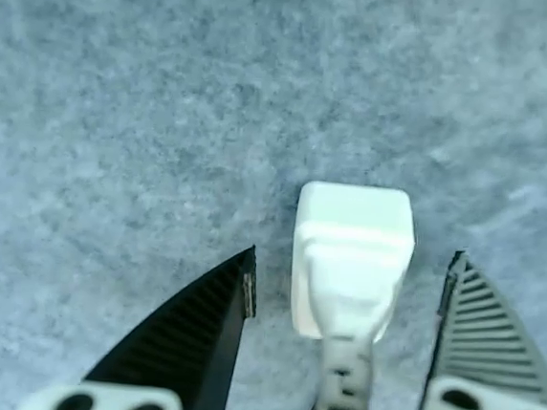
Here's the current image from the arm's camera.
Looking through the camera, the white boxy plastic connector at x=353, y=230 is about 0.11 m away.
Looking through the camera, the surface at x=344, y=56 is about 0.10 m away.
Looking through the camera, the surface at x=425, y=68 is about 0.10 m away.
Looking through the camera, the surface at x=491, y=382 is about 0.08 m away.
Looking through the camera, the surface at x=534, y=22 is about 0.09 m away.
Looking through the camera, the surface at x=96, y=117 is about 0.12 m away.
